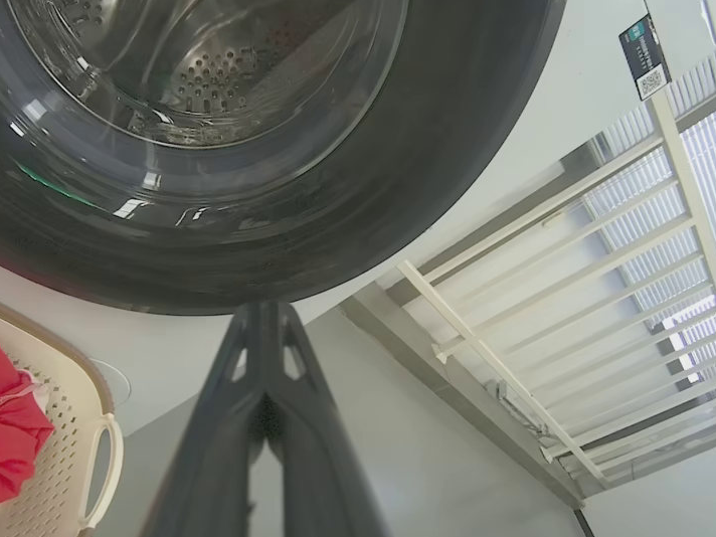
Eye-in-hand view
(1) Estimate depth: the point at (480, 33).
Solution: about 0.338 meters
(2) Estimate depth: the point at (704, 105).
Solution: about 1.639 meters
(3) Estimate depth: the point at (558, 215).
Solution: about 1.663 meters
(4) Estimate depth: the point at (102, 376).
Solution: about 0.457 meters
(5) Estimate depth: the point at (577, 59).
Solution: about 0.394 meters
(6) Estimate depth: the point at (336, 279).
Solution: about 0.425 meters
